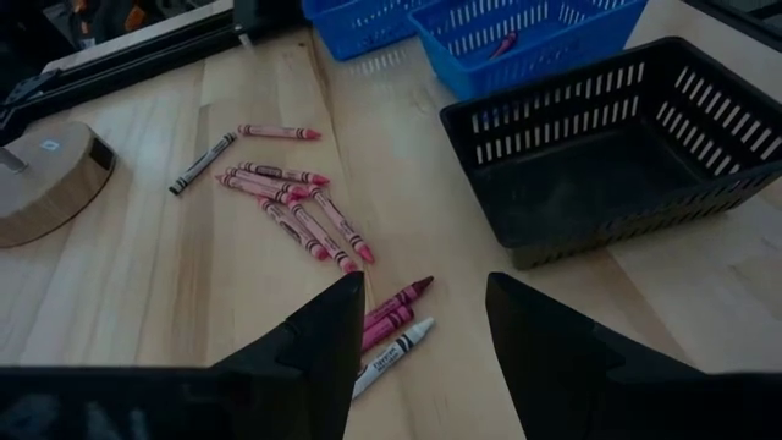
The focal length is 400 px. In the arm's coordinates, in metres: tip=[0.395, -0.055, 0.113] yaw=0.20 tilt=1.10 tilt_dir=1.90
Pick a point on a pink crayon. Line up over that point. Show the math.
Pink crayon: pixel (335, 215)
Spot straight below the gripper: (472, 415)
Gap right in the picture ≈ -0.078 m
Gap up in the picture ≈ 0.134 m
Picture right, in the arm's axes = (cos(yaw), sin(yaw)) = (cos(0.20), sin(0.20)) = (0.980, 0.199)
Picture up, in the arm's axes = (-sin(yaw), cos(yaw)) = (-0.199, 0.980)
Move = gap right · picture right + gap up · picture up = -0.078 · (0.980, 0.199) + 0.134 · (-0.199, 0.980) = (-0.103, 0.116) m
Goal = tip + move = (0.395, -0.055) + (-0.103, 0.116) = (0.292, 0.061) m
Length of the move = √((-0.103)² + 0.116²) = 0.155 m
Already lined up (within 0.02 m)? 0.155 ≥ 0.02, so no
